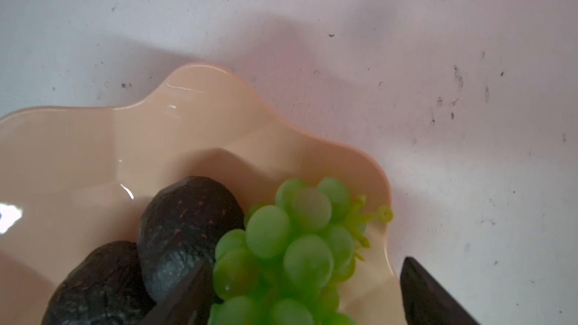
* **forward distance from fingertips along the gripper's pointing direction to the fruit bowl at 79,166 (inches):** 2.2
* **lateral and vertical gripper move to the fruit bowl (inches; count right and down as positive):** -5.0, -0.3
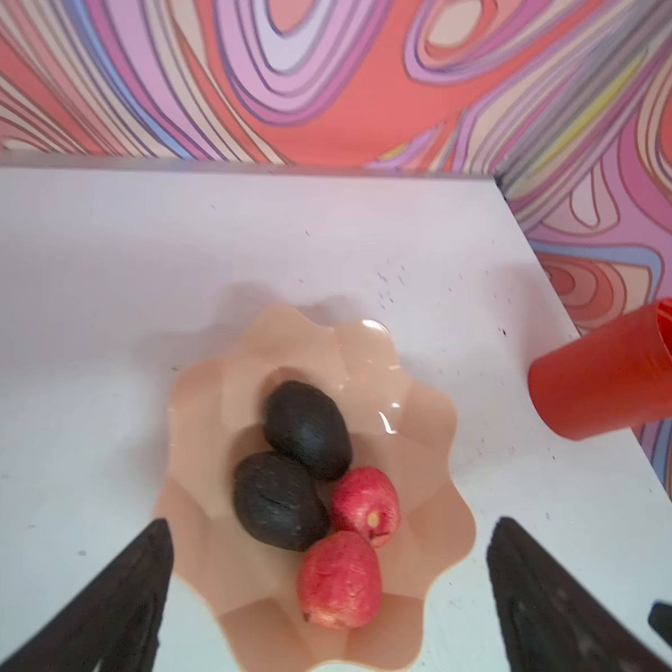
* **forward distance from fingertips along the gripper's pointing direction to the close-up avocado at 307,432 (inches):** 6.6
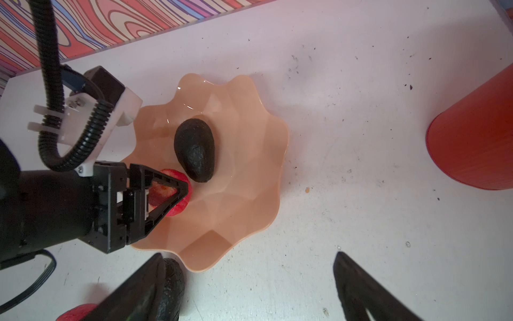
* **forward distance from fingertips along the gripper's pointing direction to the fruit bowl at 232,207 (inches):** 5.4
